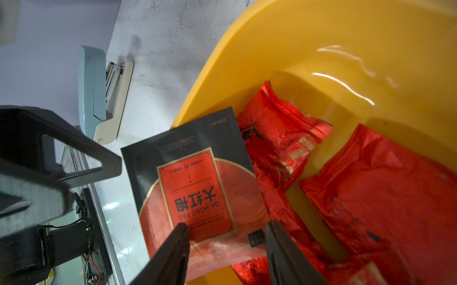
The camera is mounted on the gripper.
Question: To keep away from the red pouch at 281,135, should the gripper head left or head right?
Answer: left

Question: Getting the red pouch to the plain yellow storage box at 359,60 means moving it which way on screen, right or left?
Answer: right

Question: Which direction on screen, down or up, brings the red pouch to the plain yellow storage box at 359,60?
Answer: up

